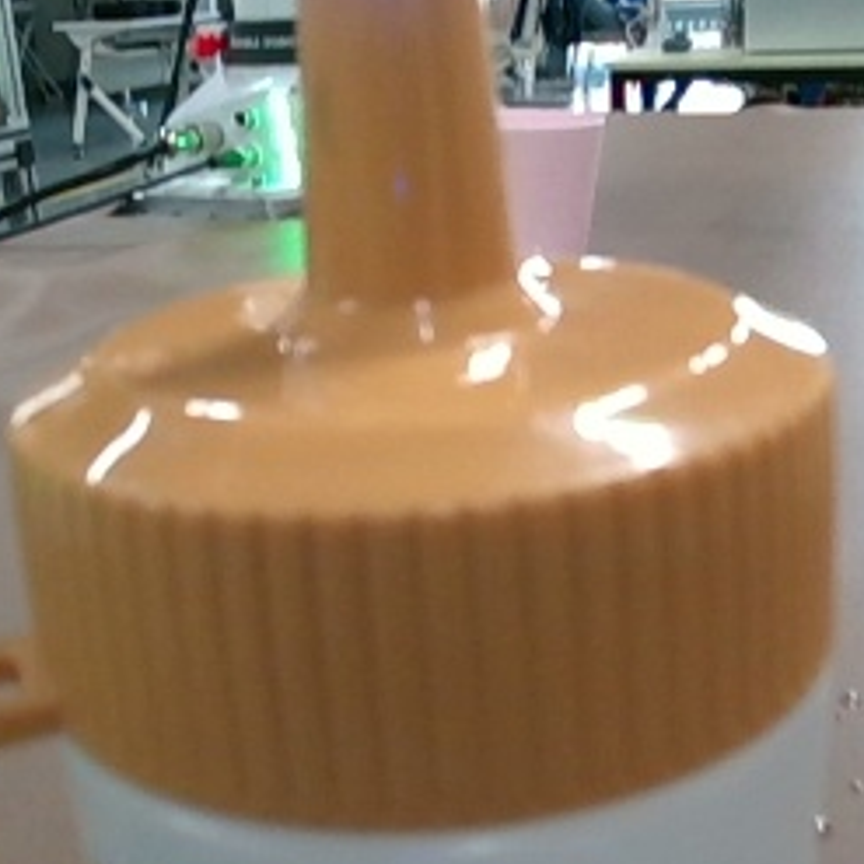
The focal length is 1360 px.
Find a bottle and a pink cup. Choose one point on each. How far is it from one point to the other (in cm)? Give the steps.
Bottle: at (425, 652), depth ≈ 8.9 cm
Pink cup: at (547, 145), depth ≈ 54.1 cm
Gap in the image plane ≈ 14.8 cm
Depth gap = 54.1 - 8.9 = 45.2 cm
Straight-line distance = √(gap in the image plane² + depth gap²) = √(14.8² + 45.2²) = 47.6 cm
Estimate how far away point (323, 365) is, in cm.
9.8
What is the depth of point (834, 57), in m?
2.57
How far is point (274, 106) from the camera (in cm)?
109.1
